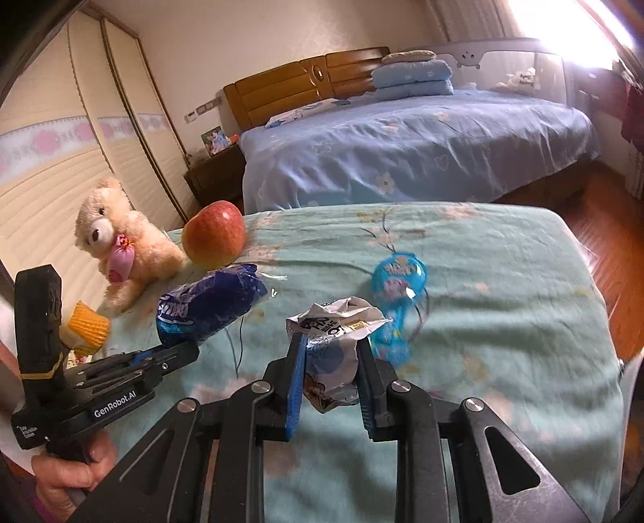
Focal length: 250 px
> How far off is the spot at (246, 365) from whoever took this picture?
18.4 cm
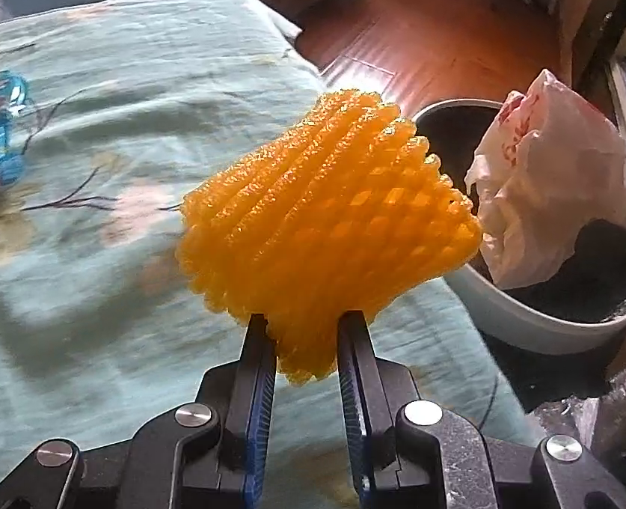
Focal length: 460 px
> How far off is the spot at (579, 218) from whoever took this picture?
13.1 cm
